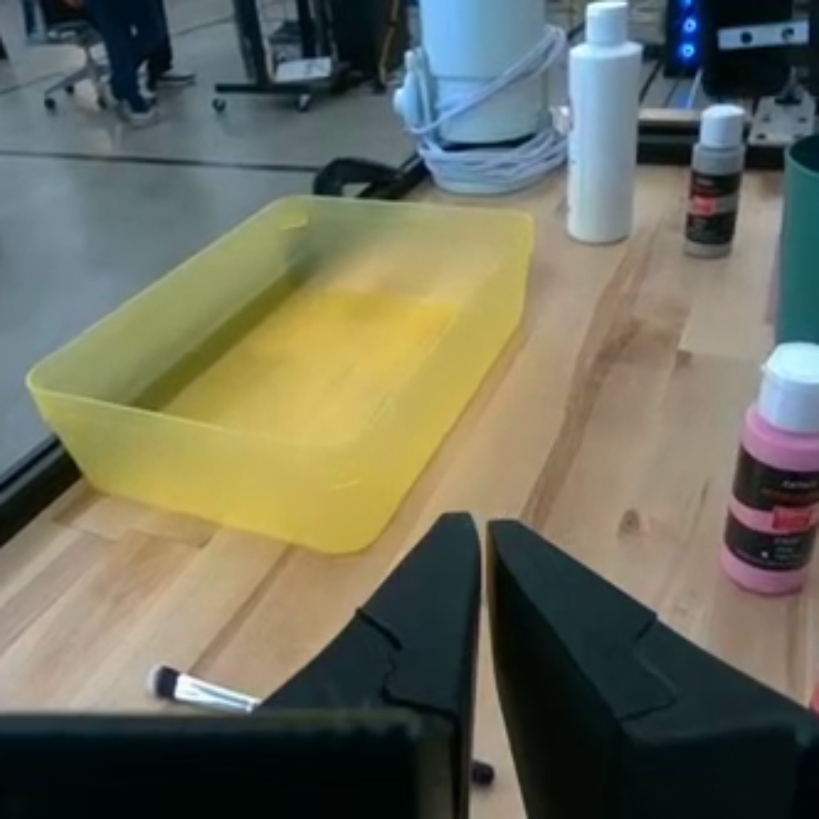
Input: How far forward, along the gripper's axis, is the yellow tray at pixel (255, 400) from the tips of the jaws (centimetres)?
Output: 34.6 centimeters
Input: In order to align with the yellow tray at pixel (255, 400), should the arm translate left or right?
Output: left
